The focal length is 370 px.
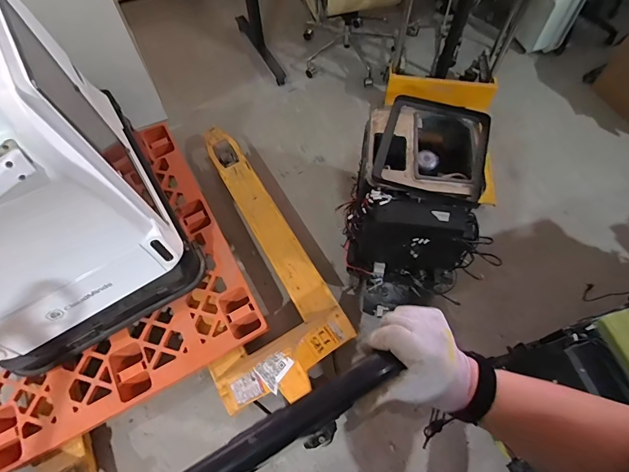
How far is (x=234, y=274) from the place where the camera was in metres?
1.49

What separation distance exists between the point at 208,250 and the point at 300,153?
2.386ft

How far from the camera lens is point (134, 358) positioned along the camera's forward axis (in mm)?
1356

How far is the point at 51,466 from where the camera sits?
1.29 m

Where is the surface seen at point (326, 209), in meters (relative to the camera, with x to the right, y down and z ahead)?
(0.057, -0.126, 1.765)

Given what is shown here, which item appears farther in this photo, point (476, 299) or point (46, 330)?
point (476, 299)

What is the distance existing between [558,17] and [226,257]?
190.1cm

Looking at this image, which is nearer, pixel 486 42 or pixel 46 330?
pixel 46 330

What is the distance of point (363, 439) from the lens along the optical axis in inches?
52.11

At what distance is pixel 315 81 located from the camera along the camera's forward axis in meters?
2.13

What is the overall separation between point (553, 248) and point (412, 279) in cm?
69.8

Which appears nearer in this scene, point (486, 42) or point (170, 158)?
point (170, 158)

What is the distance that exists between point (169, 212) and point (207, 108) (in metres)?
0.93

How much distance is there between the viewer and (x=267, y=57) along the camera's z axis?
215.5cm

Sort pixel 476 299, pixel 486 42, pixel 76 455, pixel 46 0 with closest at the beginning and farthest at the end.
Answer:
1. pixel 76 455
2. pixel 46 0
3. pixel 476 299
4. pixel 486 42

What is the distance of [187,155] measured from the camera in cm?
198.9

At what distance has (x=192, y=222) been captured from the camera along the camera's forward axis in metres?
1.61

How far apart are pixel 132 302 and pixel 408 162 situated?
1.05m

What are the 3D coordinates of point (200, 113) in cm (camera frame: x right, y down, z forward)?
(-63.2, -68.1, 209.2)

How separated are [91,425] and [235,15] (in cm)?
230.9

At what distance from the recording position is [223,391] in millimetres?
1301

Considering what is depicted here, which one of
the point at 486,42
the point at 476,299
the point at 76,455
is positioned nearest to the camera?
the point at 76,455

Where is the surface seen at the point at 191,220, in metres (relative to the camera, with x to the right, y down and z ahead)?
(-0.527, -0.069, 1.615)
